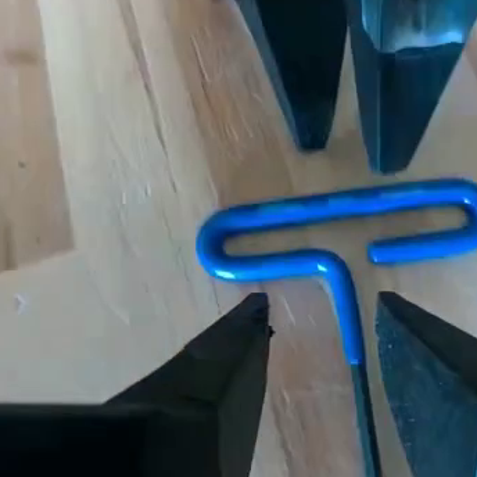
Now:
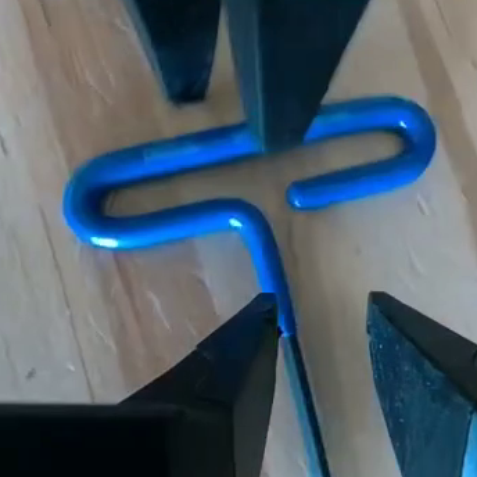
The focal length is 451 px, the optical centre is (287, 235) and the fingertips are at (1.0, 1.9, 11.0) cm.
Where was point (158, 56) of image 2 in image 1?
[294, 113]
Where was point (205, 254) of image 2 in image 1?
[303, 293]
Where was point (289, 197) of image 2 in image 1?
[369, 253]
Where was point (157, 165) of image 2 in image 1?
[268, 219]
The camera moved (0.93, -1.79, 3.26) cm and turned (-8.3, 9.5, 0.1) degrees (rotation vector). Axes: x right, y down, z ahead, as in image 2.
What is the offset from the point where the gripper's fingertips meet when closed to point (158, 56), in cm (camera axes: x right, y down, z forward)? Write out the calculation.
In image 1: (294, 113)
Lens distortion: small
With the camera's turn undone = (294, 113) rotated by (8.3, -9.5, -0.1) degrees = (217, 37)
Parallax in x = 217 - 158 = 59 px
Pixels from centre = 217 - 287 = -70 px
Depth = (focal length · move right - pixels from centre · move ahead) / parallax = (451 · 0.93 - (-70) · 3.26) / 59 = (419.43 - (-228.2)) / 59 = 647.63 / 59 = 11.0 cm
Right of the camera = (x - centre x) · depth / focal length = (158 - 287) · 11.0 / 451 = -3.1 cm
Down from the camera = (y - centre y) · depth / focal length = (56 - 235) · 11.0 / 451 = -4.4 cm
Offset = (right, down, depth) - fingertips = (-3.1, -4.4, 11.0) - (1.0, 1.9, 11.0) = (-4.1, -6.3, 0.0) cm
Between the fingers? no
